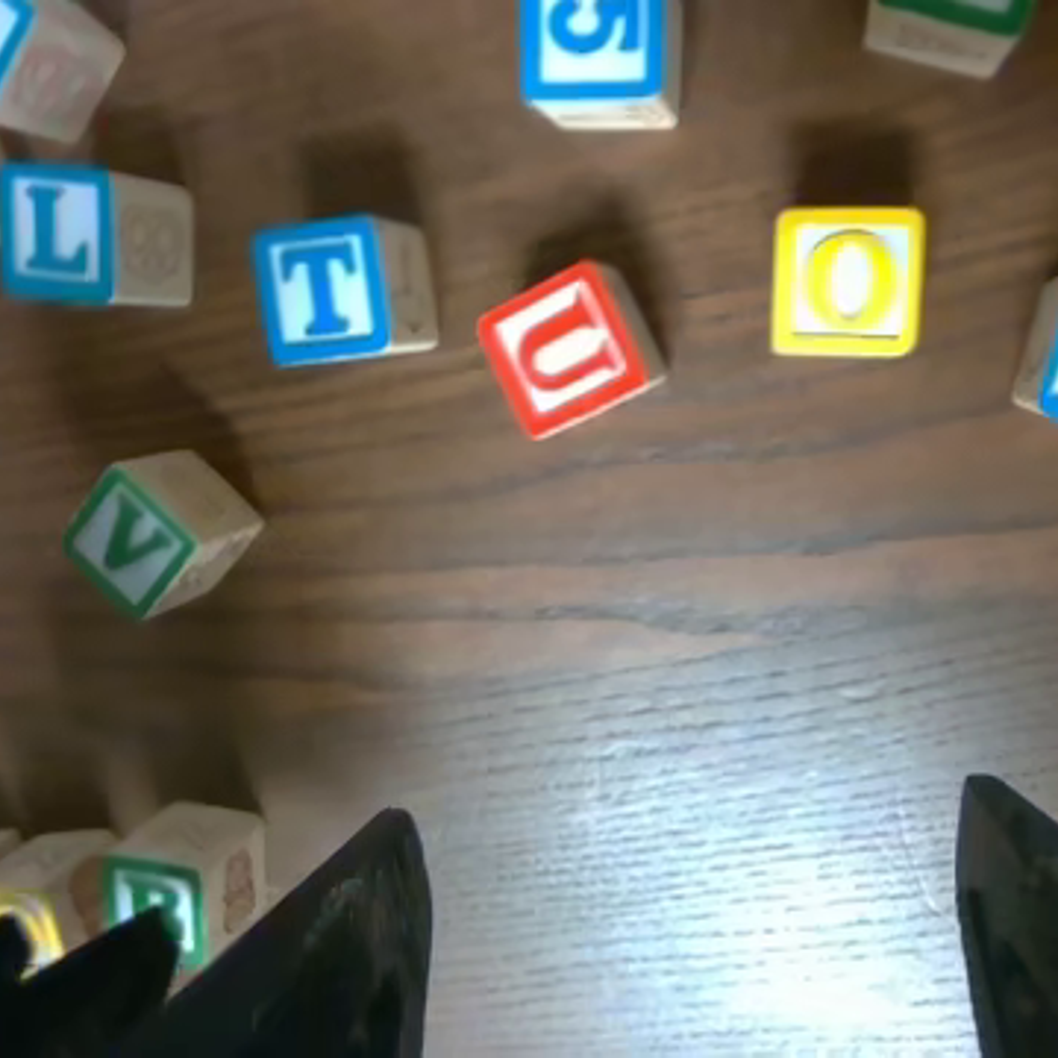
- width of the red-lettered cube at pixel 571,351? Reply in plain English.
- 0.035 meters wide.
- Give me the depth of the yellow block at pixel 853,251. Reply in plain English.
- I'd estimate 0.196 meters.
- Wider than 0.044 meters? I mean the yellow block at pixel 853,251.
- No
